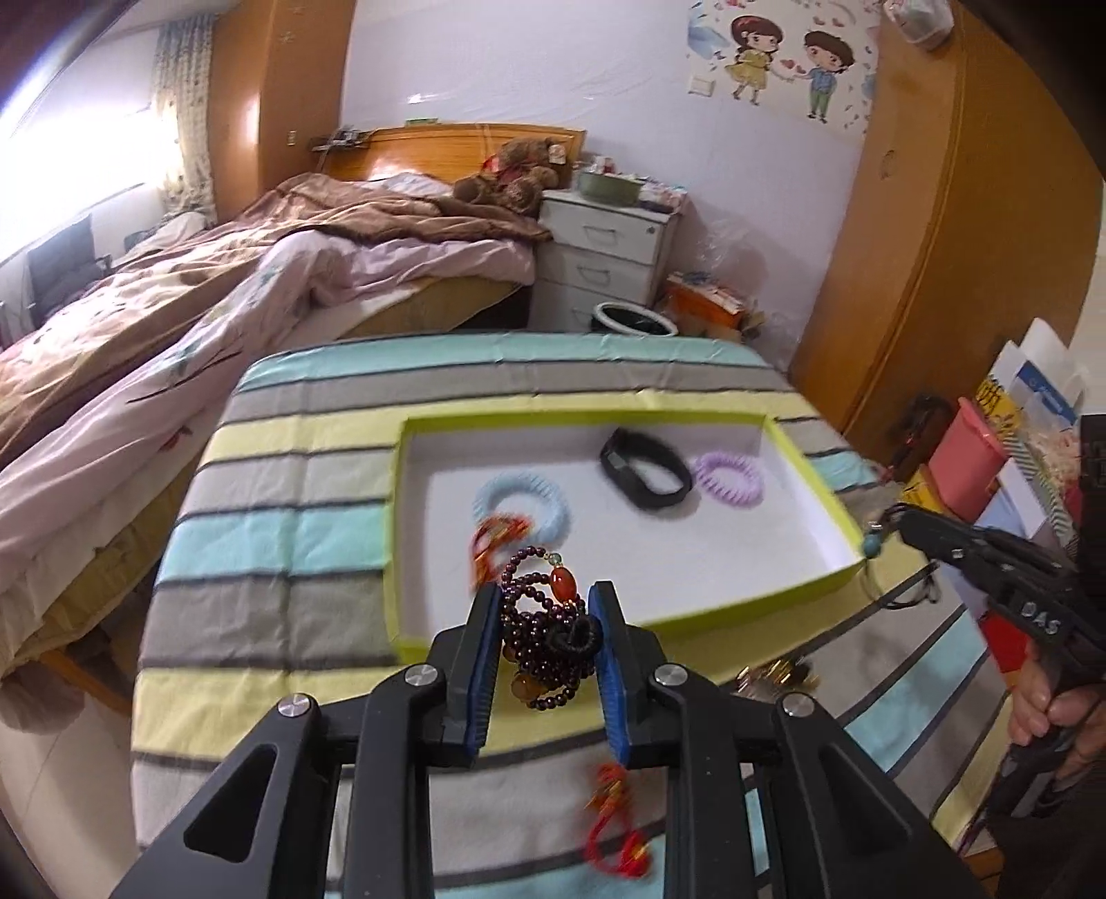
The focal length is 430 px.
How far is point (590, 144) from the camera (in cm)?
129.8
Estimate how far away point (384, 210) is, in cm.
100.3
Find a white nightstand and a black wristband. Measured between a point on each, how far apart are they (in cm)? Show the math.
White nightstand: pixel (605, 251), depth ≈ 115.3 cm
Black wristband: pixel (628, 445), depth ≈ 29.1 cm
Gap across the image ≈ 69.4 cm
Depth gap = 115.3 - 29.1 = 86.2 cm
Distance = sqrt(gap across the image^2 + depth gap^2) = sqrt(69.4^2 + 86.2^2) = 110.7 cm
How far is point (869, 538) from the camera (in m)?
0.173
